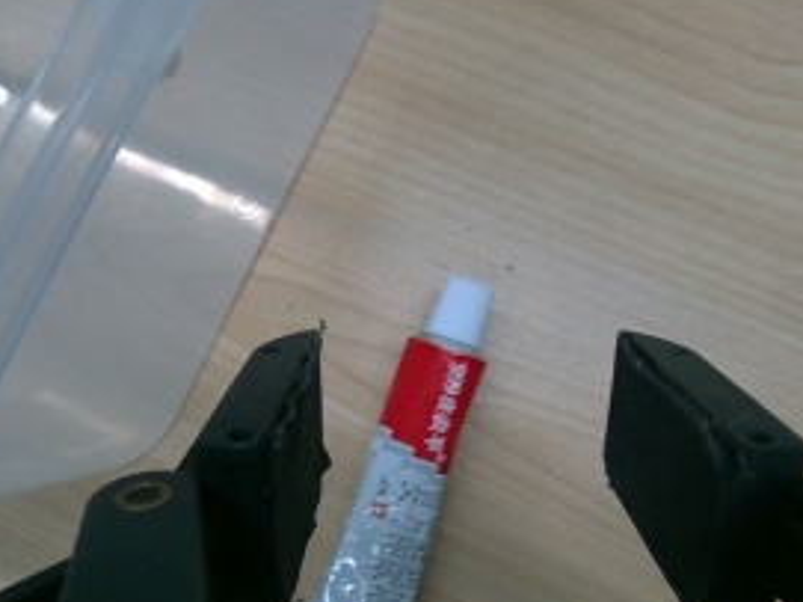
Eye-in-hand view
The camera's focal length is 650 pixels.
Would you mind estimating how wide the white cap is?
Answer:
0.012 m
